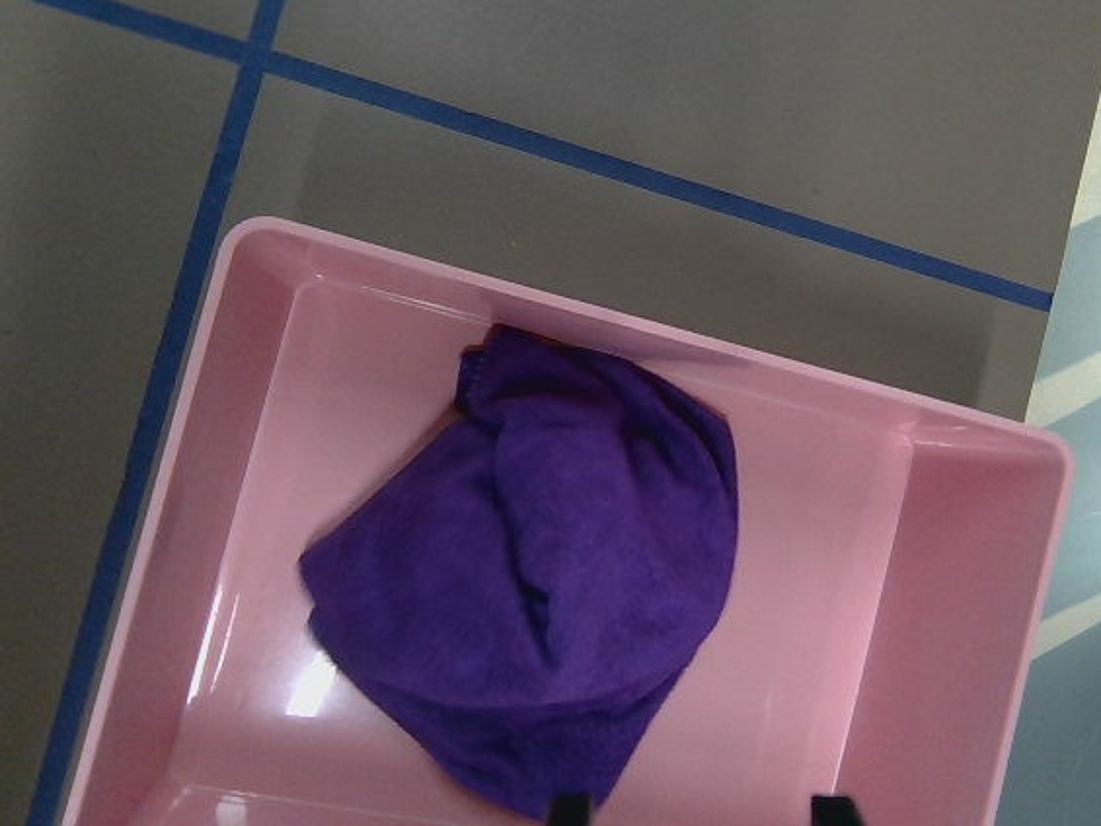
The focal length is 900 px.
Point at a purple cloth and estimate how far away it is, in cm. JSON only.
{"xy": [527, 591], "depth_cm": 36.9}
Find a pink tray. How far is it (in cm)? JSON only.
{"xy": [860, 671], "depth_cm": 43.9}
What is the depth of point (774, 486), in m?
0.43
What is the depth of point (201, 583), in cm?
35.6
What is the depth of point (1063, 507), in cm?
35.0
